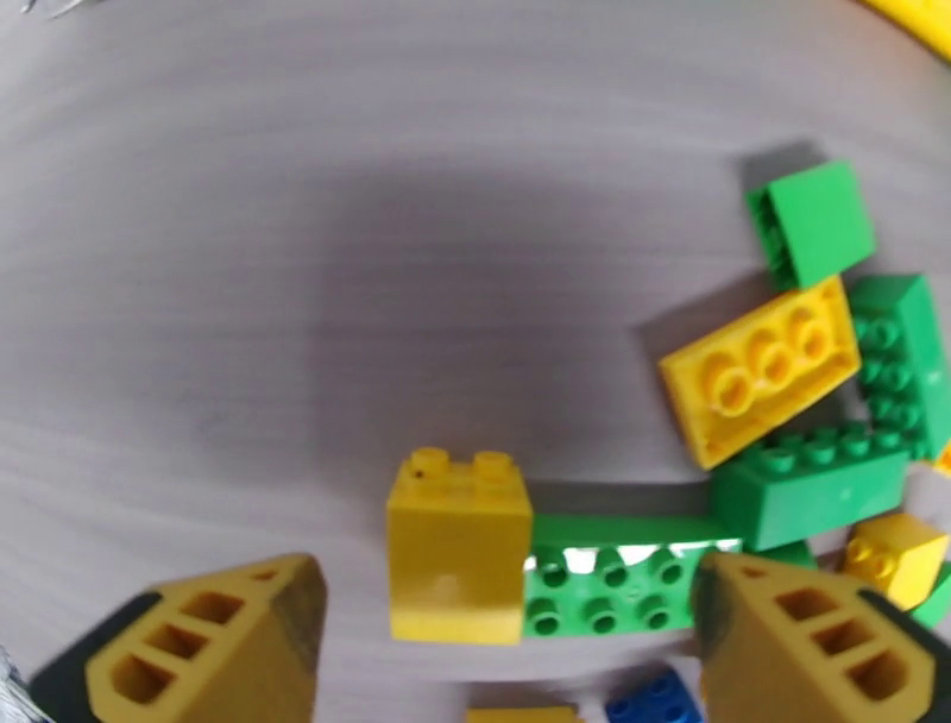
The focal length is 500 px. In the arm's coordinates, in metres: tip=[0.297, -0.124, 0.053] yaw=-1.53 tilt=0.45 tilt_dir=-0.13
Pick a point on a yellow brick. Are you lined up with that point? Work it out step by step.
Yellow brick: pixel (458, 549)
Where the gripper would land: (504, 563)
Offset right in the picture ≈ -0.010 m
Offset up in the picture ≈ 0.003 m
Picture right, in the arm's axes = (cos(yaw), sin(yaw)) = (cos(-1.53), sin(-1.53)) = (0.041, -0.999)
Picture up, in the arm's axes = (-sin(yaw), cos(yaw)) = (0.999, 0.041)
Move = offset right · picture right + offset up · picture up = -0.010 · (0.041, -0.999) + 0.003 · (0.999, 0.041) = (0.003, 0.010) m
Goal = tip + move = (0.297, -0.124) + (0.003, 0.010) = (0.300, -0.114) m
Length of the move = √(0.003² + 0.010²) = 0.010 m
Lined up (within 0.02 m)? 0.010 < 0.02, so yes
